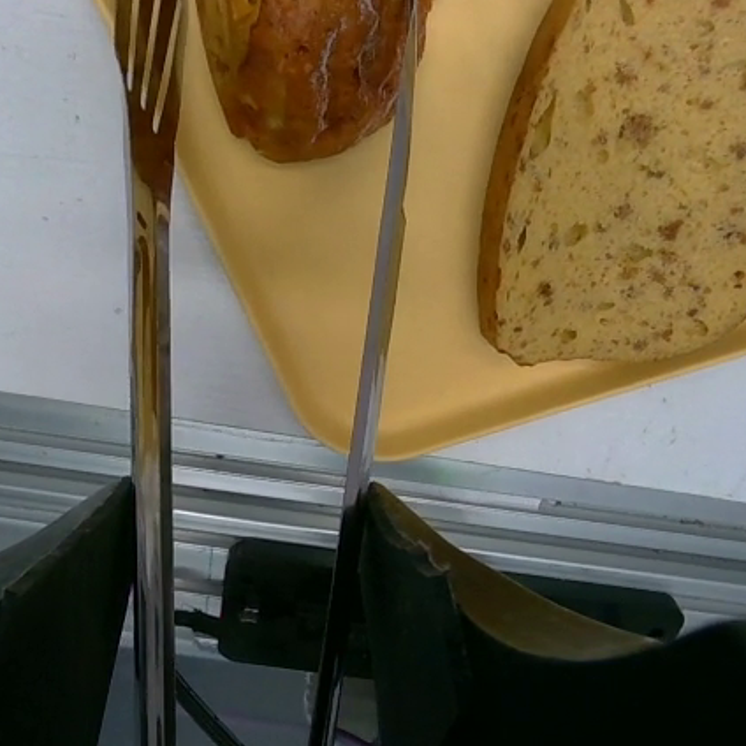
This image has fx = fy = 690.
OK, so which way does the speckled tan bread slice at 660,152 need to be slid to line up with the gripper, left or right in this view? left
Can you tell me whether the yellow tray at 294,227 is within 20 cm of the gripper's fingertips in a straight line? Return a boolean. true
